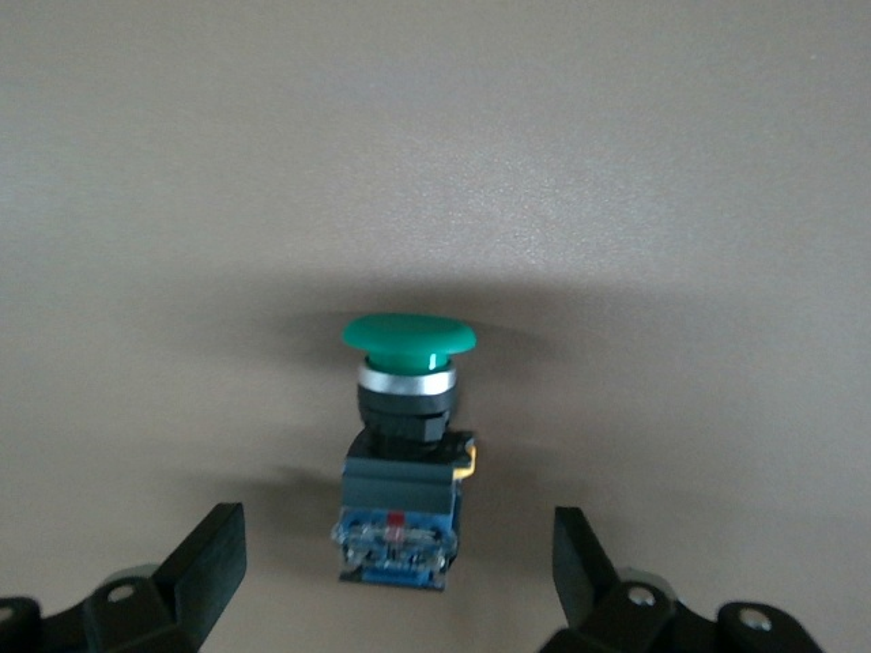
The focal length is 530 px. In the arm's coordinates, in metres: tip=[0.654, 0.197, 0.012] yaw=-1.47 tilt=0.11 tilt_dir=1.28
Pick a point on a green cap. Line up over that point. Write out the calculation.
Green cap: pixel (403, 343)
Spot straight below the gripper: (404, 520)
Error right in the picture ~ 0.003 m
Error up in the picture ~ 0.056 m
Picture right, in the arm's axes = (cos(yaw), sin(yaw)) = (cos(-1.47), sin(-1.47)) = (0.101, -0.995)
Picture up, in the arm's axes = (-sin(yaw), cos(yaw)) = (0.995, 0.101)
Move = error right * picture right + error up * picture up = 0.003 * (0.101, -0.995) + 0.056 * (0.995, 0.101) = (0.056, 0.003) m
Goal = tip + move = (0.654, 0.197) + (0.056, 0.003) = (0.710, 0.200) m
Distance to move = sqrt(0.056**2 + 0.003**2) = 0.056 m
Lined up to begin with (within 0.02 m)? 0.056 >= 0.02, so no
